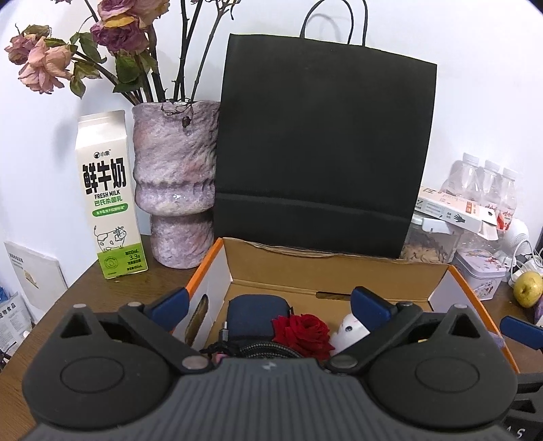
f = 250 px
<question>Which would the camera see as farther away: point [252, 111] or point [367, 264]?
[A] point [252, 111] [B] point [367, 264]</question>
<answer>[B] point [367, 264]</answer>
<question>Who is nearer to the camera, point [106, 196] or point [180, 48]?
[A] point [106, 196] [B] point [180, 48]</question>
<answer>[A] point [106, 196]</answer>
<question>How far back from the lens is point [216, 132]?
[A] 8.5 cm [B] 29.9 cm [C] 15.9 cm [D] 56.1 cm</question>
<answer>[B] 29.9 cm</answer>
